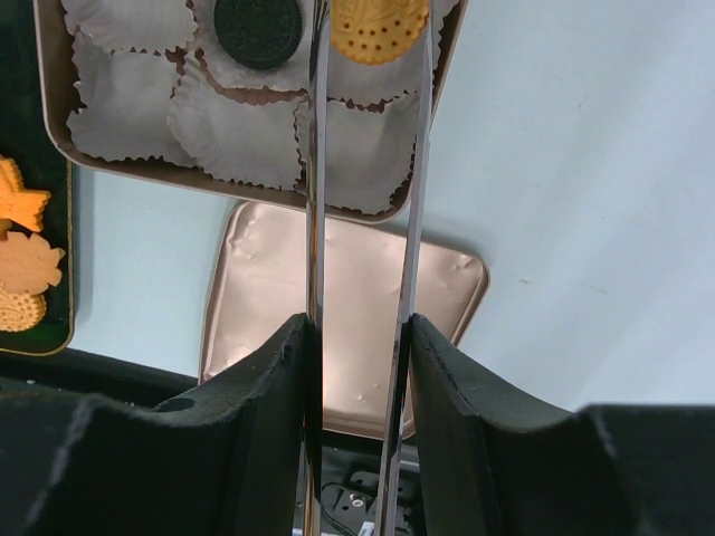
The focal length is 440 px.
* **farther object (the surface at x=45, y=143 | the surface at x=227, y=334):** The surface at x=227, y=334
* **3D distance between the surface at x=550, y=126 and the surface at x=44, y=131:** 0.310 m
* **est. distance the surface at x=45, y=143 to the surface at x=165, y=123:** 0.078 m
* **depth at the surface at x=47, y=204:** 0.277 m
